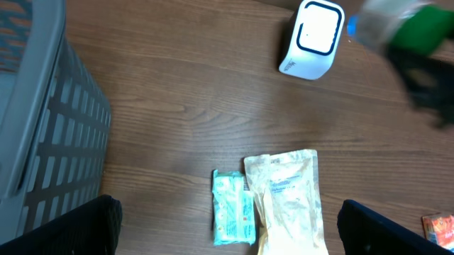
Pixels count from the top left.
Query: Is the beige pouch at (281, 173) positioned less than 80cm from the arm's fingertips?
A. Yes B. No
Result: A
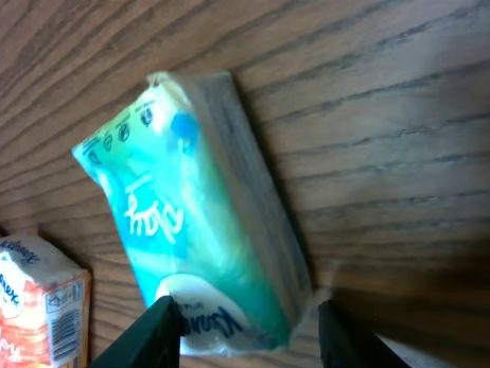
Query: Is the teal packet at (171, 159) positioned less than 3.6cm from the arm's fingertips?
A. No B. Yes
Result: A
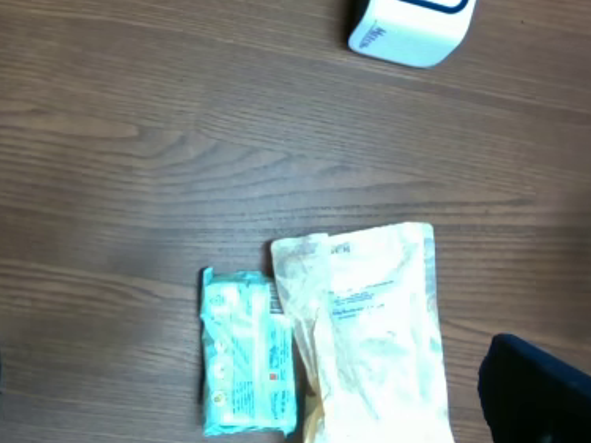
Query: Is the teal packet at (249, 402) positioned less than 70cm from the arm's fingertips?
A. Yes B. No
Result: A
